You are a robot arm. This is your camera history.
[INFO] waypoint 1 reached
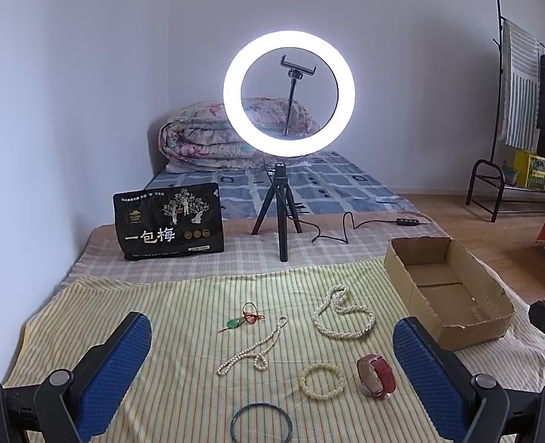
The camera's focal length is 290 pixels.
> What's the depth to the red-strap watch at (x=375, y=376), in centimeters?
29.5
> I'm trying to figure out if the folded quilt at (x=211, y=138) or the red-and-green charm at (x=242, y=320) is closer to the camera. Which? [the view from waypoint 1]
red-and-green charm
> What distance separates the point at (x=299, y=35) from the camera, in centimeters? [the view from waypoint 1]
47.0
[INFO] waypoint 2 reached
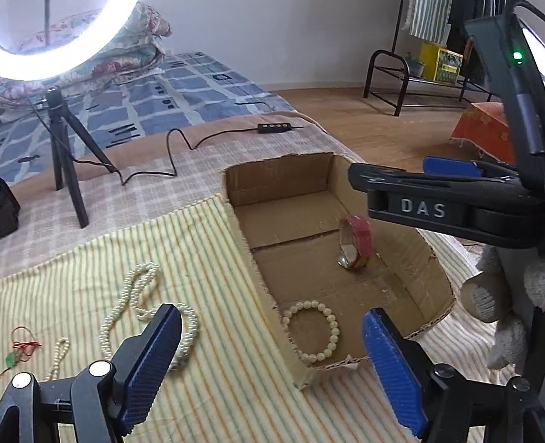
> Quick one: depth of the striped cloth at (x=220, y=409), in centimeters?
20.7
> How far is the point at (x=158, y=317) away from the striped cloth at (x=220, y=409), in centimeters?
16.2
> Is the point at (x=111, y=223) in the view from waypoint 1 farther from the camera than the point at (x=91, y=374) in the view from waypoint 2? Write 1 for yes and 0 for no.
1
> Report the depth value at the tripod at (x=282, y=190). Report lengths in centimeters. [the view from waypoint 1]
62.8
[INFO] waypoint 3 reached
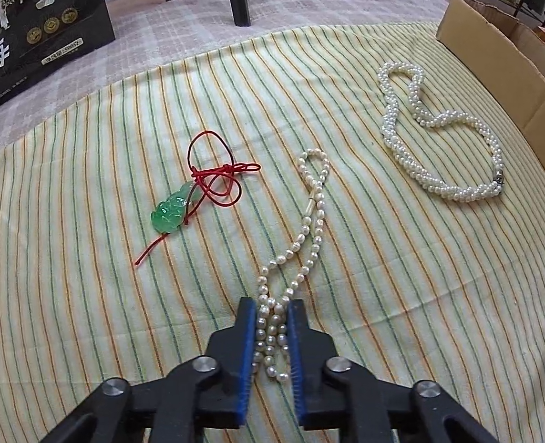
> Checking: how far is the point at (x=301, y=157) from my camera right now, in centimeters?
15.1
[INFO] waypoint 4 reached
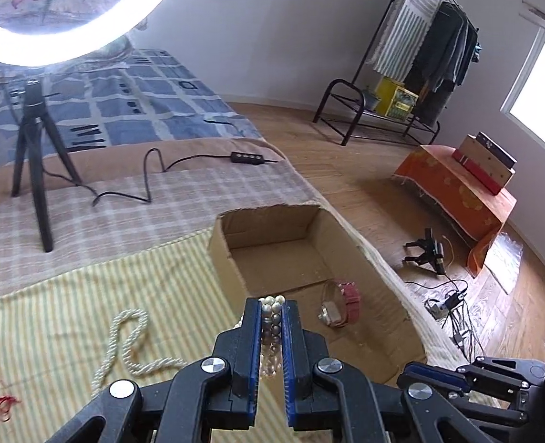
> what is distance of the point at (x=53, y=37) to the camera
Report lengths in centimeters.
18.5
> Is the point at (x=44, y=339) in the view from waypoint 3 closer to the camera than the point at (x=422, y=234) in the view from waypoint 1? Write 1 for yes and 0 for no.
1
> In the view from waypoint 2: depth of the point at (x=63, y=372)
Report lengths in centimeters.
20.4
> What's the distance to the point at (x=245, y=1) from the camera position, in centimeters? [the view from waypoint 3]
23.0
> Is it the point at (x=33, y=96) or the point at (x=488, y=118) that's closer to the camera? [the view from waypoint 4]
point at (x=33, y=96)
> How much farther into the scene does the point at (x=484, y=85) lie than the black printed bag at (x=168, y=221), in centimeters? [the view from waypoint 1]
111.3
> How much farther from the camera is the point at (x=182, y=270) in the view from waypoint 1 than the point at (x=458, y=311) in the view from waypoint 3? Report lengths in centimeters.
44.9
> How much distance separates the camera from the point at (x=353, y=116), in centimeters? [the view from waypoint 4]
234.4
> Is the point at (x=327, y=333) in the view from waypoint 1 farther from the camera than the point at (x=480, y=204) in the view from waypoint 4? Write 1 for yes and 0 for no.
0
